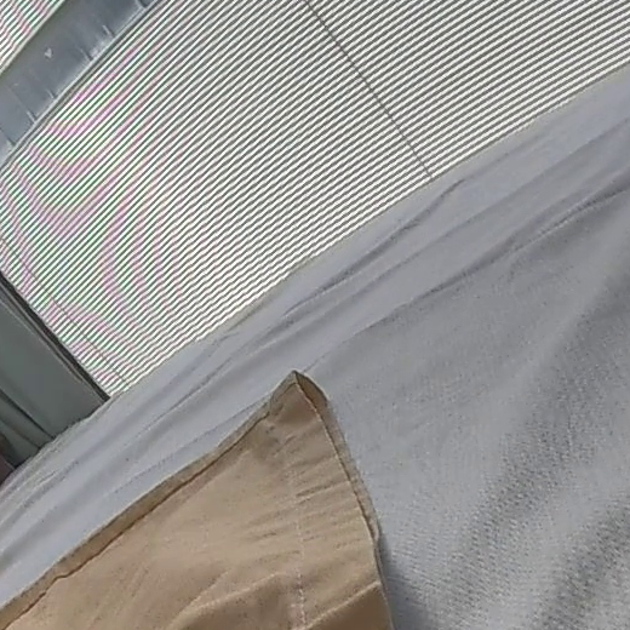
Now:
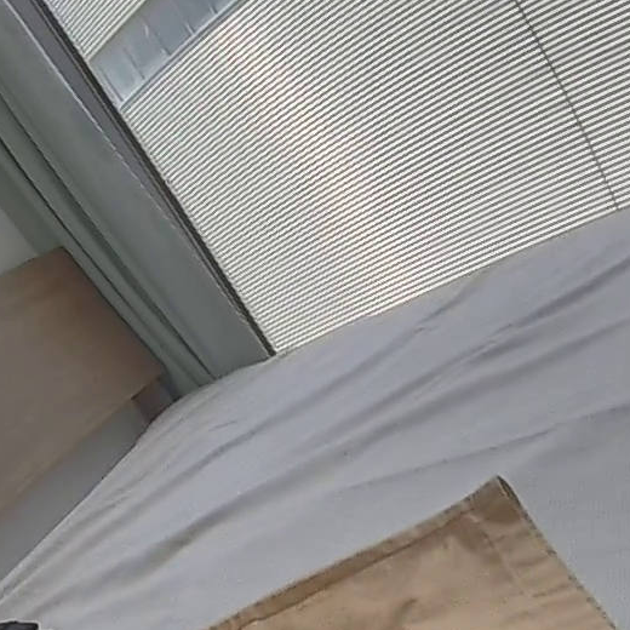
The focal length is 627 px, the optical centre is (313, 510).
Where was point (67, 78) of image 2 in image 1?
out of view
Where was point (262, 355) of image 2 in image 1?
[97, 405]
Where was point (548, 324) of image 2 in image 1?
[335, 290]
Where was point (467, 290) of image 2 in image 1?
[276, 294]
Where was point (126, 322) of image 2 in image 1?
out of view
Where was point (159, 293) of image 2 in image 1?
out of view
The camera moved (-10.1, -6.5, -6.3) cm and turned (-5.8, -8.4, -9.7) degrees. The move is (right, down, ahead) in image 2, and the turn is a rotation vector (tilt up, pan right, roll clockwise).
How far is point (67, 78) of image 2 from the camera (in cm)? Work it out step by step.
In image 1: out of view, so can't triangulate
Depth ~ 114.6 cm
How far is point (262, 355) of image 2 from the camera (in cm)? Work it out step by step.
In image 1: (97, 405)
Lens distortion: too large to triangulate
Depth ~ 139.3 cm
